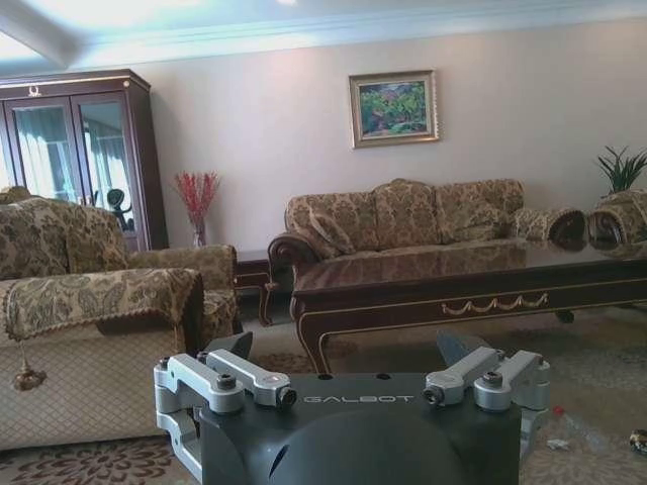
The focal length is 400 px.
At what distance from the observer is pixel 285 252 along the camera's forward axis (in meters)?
2.799

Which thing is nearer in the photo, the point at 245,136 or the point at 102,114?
the point at 102,114

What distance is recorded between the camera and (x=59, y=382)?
1.425 m

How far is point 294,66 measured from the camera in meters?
3.568

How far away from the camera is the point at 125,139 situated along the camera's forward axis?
3180mm

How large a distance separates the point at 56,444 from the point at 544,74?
14.355ft

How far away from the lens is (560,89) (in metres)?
3.637

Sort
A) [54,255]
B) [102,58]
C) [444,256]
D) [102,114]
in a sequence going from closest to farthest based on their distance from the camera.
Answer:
[54,255] → [444,256] → [102,114] → [102,58]

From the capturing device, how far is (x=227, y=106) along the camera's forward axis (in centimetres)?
358.3

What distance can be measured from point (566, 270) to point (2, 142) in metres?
3.986

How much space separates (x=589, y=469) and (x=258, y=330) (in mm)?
2017

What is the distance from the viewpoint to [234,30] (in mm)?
3509

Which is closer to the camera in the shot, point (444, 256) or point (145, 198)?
point (444, 256)

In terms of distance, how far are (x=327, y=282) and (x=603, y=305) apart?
1191mm

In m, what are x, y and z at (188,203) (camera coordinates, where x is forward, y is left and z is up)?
(3.461, 1.187, 0.386)

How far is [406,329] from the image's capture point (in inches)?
101.41

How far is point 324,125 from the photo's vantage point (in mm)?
3621

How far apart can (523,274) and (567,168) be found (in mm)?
2658

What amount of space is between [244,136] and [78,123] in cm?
131.8

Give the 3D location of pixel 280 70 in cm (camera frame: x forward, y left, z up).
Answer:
(356.8, 40.0, 160.0)

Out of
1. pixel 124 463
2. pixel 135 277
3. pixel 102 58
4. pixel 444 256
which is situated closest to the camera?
pixel 135 277

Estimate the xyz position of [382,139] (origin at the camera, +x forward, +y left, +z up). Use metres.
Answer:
(3.641, -0.527, 0.989)

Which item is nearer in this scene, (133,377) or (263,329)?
(133,377)
